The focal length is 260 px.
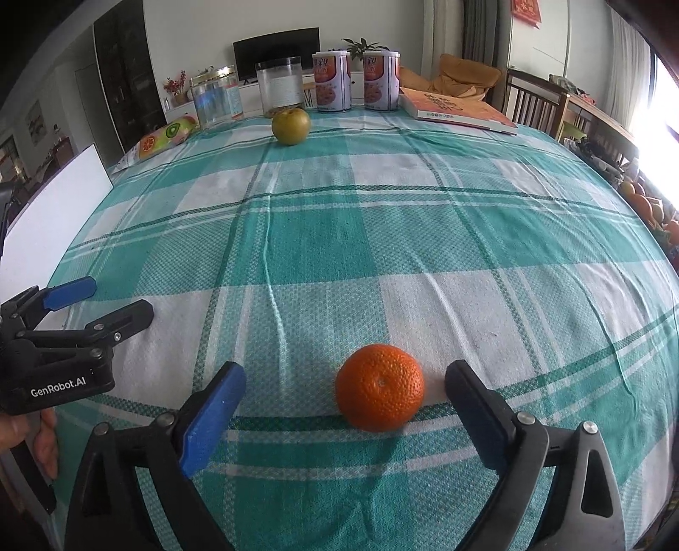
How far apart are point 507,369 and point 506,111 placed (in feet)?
7.949

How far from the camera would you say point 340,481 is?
0.084 meters

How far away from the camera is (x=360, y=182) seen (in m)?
0.213

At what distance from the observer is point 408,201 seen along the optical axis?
0.638 ft

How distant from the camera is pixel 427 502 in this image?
0.075 m

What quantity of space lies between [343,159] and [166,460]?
27.2cm

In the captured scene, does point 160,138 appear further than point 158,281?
Yes

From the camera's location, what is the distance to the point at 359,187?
0.679 ft

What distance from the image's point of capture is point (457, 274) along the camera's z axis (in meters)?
0.147

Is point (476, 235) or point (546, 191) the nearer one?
point (476, 235)

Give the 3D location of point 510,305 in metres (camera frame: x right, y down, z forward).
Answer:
(0.099, 0.008, 0.132)

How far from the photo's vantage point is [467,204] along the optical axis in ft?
0.632

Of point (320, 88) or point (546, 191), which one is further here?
point (320, 88)

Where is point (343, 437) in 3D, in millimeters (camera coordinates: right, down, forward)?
(0, 60, 95)

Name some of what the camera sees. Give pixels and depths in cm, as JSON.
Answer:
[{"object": "checked tablecloth", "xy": [382, 237], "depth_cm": 16.9}, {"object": "green-yellow pear", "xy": [291, 125], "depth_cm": 25.4}, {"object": "orange", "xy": [380, 386], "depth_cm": 8.5}, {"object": "canisters", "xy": [333, 82], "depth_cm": 33.3}]

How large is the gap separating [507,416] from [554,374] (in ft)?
0.244

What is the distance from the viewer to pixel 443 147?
269mm
